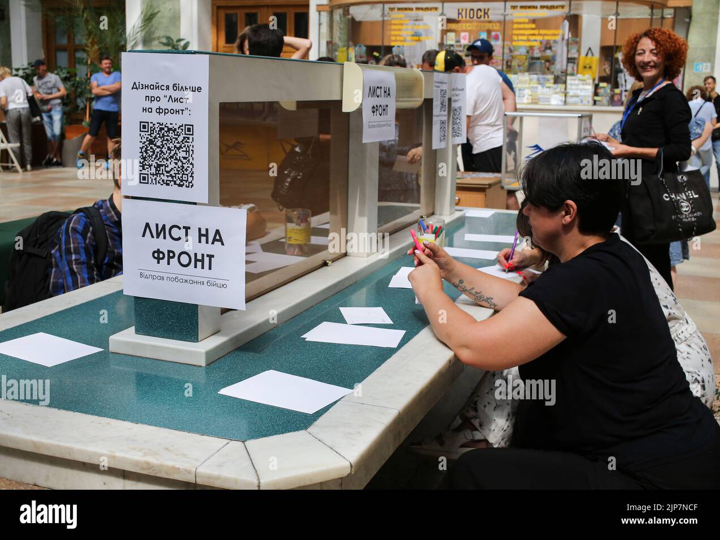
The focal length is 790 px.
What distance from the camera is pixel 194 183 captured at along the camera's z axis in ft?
6.67

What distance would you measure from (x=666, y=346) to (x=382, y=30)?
1270 cm

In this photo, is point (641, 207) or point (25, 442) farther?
point (641, 207)

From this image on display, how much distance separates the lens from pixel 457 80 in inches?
172

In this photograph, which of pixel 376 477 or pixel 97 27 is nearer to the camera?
pixel 376 477

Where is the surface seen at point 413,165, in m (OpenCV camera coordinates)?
(0.28, -0.54, 4.13)

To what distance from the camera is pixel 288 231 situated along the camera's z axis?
9.77 ft

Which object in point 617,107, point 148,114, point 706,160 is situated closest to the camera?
point 148,114

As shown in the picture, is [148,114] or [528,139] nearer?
[148,114]

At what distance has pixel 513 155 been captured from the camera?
20.9 ft

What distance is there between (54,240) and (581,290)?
245 cm

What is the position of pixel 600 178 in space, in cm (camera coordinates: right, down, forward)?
(63, -24, 209)

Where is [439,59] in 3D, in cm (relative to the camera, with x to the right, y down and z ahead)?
(65, -173, 652)

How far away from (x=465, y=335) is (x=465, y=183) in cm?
398

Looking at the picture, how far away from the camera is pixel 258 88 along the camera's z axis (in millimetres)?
2232

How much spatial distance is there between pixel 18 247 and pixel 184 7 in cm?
1324

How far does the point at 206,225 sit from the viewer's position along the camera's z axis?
2.05 metres

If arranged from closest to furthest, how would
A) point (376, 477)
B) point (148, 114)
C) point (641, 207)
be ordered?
point (148, 114), point (376, 477), point (641, 207)

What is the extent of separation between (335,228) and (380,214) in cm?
53

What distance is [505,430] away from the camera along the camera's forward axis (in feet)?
8.62

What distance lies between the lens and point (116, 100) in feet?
46.0

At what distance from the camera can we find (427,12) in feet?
45.1

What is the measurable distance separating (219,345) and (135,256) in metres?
0.33
